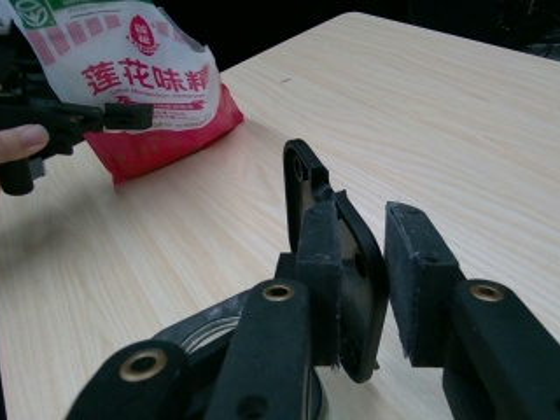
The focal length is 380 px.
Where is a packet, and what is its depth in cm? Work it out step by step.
Location: (119, 56)
Endpoints: (61, 99), (182, 32)
Size in pixels = sqrt((182 - 61)**2 + (99 - 32)**2) = 138 px
Actual size ~ 11.0 cm
Depth = focal length * actual size / size in pixels = 380 * 11.0 / 138 = 30.3 cm
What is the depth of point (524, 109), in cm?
38.6
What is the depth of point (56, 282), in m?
0.33
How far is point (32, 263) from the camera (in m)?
0.35
